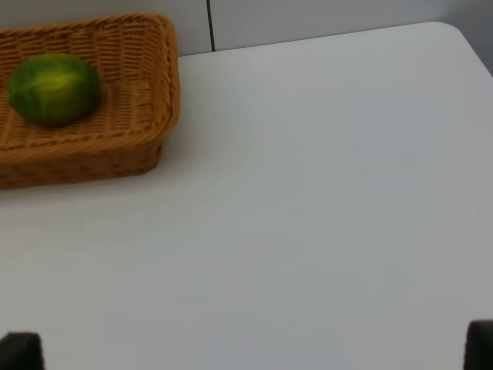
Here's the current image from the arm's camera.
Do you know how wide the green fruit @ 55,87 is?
Around 8.2 cm

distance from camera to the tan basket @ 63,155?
Around 48.6 cm

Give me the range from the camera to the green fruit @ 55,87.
Around 54.7 cm

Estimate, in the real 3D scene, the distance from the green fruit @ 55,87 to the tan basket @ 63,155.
Around 9.3 cm

